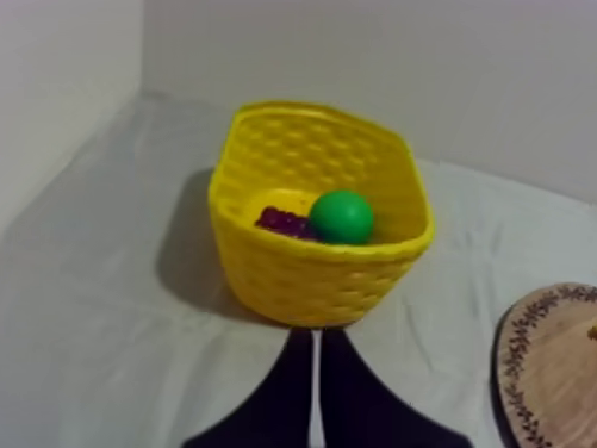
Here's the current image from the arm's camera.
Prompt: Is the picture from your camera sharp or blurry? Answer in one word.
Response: Blurry

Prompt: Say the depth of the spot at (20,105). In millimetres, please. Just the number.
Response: 435

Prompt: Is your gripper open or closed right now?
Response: Your gripper looks closed, with its dark fingers almost touching.

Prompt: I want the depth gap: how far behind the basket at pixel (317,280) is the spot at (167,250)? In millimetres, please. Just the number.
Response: 115

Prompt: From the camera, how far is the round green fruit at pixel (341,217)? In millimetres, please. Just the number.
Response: 454

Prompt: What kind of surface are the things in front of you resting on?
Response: A pale, whitish-grey covered surface

